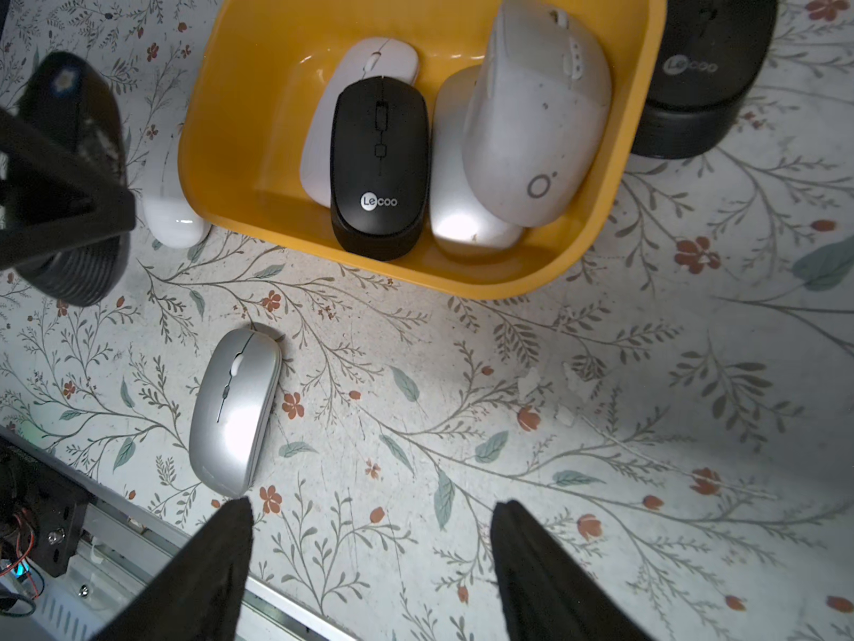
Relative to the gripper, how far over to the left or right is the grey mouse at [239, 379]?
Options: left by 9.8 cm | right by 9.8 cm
left by 9.8 cm
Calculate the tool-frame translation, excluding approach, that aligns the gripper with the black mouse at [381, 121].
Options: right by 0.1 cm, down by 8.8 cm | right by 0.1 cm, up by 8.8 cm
right by 0.1 cm, up by 8.8 cm
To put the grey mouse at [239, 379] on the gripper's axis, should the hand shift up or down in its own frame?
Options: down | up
down
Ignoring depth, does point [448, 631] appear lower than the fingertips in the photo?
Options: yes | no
yes
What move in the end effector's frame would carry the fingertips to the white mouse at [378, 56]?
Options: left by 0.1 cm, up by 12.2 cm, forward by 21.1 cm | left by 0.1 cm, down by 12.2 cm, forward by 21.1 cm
left by 0.1 cm, up by 12.2 cm, forward by 21.1 cm
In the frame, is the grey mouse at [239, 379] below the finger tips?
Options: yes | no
no
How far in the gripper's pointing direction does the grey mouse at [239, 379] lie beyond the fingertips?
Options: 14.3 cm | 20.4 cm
14.3 cm
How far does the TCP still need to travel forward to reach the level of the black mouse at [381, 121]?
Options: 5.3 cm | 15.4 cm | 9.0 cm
15.4 cm
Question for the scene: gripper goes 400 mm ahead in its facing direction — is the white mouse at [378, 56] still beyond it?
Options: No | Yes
No
